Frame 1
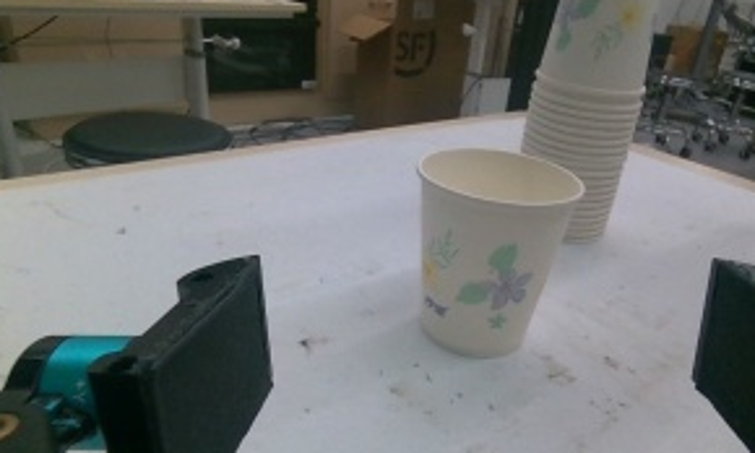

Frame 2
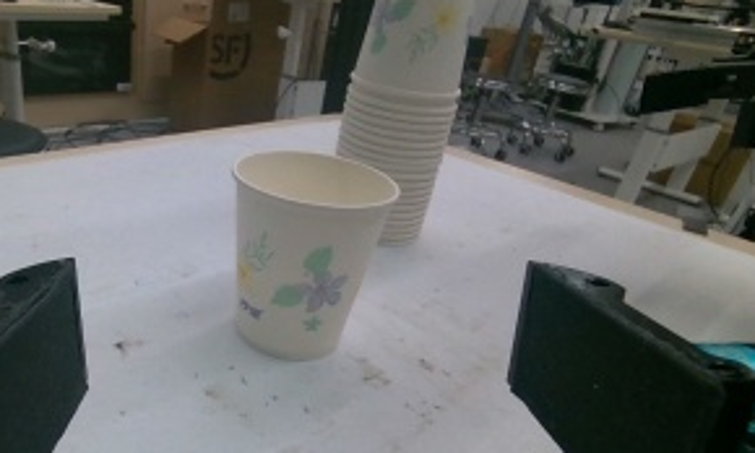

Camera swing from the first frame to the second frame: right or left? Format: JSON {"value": "right"}
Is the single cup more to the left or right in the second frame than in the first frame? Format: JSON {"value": "left"}
